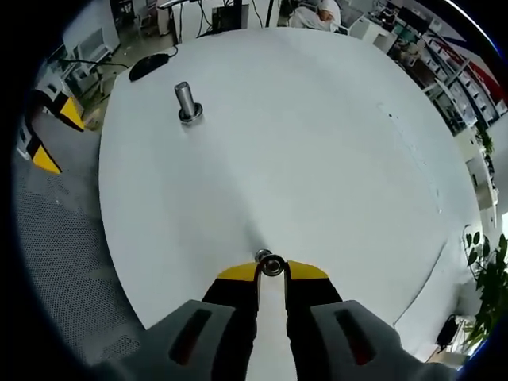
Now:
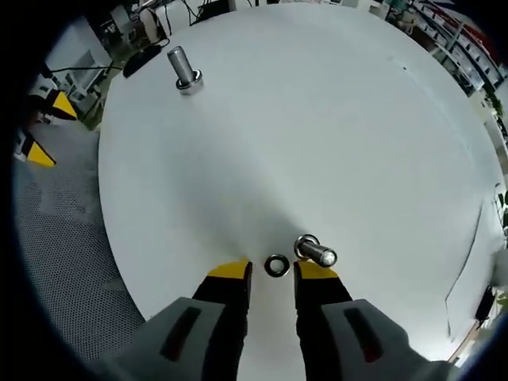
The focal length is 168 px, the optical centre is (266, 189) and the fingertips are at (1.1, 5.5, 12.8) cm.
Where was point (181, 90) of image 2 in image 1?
[182, 121]
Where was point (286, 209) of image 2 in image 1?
[259, 228]
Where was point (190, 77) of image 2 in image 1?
[192, 111]
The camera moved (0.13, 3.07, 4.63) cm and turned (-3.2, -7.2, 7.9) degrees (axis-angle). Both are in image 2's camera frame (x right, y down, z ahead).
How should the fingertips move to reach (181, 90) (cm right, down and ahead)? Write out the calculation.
Match in image 1: (182, 121)
Lens distortion: too large to triangulate
Depth by eye ~ 16.5 cm
Right of the camera ~ -10.7 cm
Down from the camera ~ -12.5 cm
Offset = (right, down, depth) - fingertips = (-10.7, -12.5, 16.5) - (1.1, 5.5, 12.8) = (-11.8, -18.0, 3.7) cm
Between the fingers? no
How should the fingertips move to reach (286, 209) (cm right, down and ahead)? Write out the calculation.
Match in image 1: (259, 228)
Lens distortion: too large to triangulate
Depth by eye ~ 13.3 cm
Right of the camera = (x - centre x) * depth / focal length = (286 - 266) * 13.3 / 168 = 1.6 cm
Down from the camera = (y - centre y) * depth / focal length = (209 - 189) * 13.3 / 168 = 1.6 cm
Offset = (right, down, depth) - fingertips = (1.6, 1.6, 13.3) - (1.1, 5.5, 12.8) = (0.5, -3.9, 0.5) cm
Between the fingers? no
